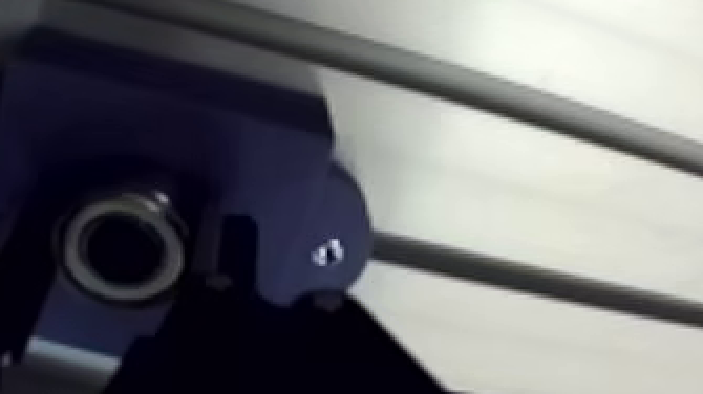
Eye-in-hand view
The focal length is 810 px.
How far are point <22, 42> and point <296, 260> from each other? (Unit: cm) 8.8
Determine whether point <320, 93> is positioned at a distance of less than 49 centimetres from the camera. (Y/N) Y
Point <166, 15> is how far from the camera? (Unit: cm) 18.8
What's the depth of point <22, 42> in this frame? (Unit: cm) 16.9
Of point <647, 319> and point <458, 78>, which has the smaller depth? point <458, 78>
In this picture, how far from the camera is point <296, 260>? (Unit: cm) 20.7
